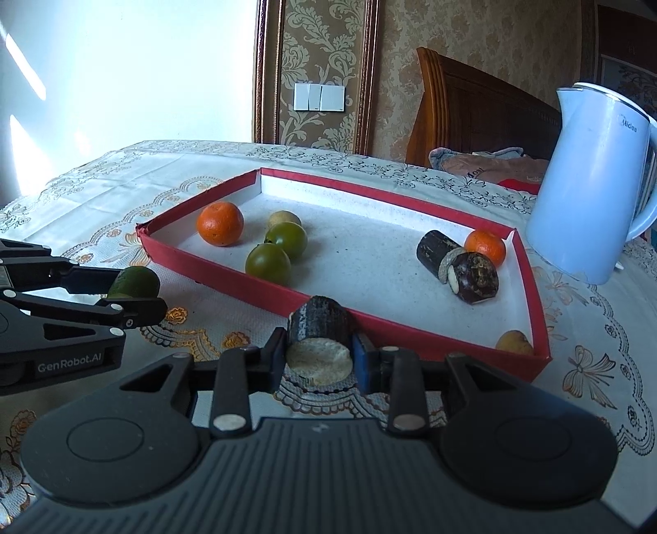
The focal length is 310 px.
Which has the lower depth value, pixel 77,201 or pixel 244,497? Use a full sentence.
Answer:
From the camera's viewpoint, the closer of pixel 77,201 and pixel 244,497 is pixel 244,497.
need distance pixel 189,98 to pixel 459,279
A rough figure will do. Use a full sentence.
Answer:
Pixel 189,98 and pixel 459,279 are 0.91 meters apart.
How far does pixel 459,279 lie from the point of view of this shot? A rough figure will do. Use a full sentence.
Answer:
The camera is separated from pixel 459,279 by 0.22 meters.
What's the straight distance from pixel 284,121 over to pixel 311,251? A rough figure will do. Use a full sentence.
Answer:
Pixel 284,121 and pixel 311,251 sit about 0.76 meters from each other.
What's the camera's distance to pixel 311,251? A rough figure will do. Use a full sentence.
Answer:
The camera depth at pixel 311,251 is 0.28 meters.
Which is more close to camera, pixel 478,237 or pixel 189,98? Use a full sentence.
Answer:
In the depth comparison of pixel 478,237 and pixel 189,98, the closer one is pixel 478,237.
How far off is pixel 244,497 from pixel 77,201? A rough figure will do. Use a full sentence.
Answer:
The distance from pixel 77,201 to pixel 244,497 is 0.51 meters.
